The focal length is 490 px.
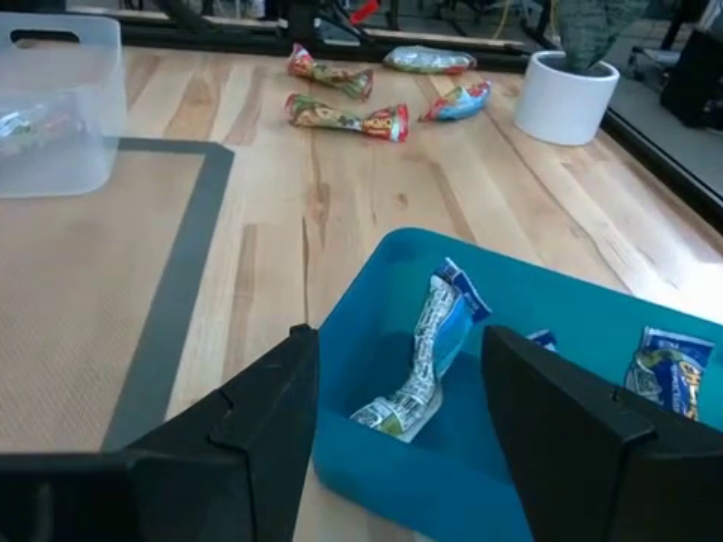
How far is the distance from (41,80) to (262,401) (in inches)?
23.69

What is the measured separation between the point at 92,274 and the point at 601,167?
18.64 inches

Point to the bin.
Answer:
(470,428)

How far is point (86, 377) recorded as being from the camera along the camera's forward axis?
24.8 cm

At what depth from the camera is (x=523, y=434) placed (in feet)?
0.28

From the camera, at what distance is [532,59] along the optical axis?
53.1 centimetres

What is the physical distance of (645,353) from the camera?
22.9 cm

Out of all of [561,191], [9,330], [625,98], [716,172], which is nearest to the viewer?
[9,330]

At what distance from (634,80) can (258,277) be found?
14.300 ft

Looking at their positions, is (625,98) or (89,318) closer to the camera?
(89,318)

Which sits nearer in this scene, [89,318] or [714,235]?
[89,318]

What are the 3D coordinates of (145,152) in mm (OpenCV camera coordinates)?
(-191, -105, 433)

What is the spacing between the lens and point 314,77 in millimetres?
598

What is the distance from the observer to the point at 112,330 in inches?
10.75

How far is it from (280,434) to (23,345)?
252 mm

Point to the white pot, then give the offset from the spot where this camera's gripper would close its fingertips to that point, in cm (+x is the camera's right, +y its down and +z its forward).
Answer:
(564, 94), offset (20.0, -20.2, 39.6)

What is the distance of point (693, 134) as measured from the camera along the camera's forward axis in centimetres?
301.1

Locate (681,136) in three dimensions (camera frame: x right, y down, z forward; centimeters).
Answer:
(196.2, -82.6, 296.7)

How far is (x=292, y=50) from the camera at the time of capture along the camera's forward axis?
678 millimetres
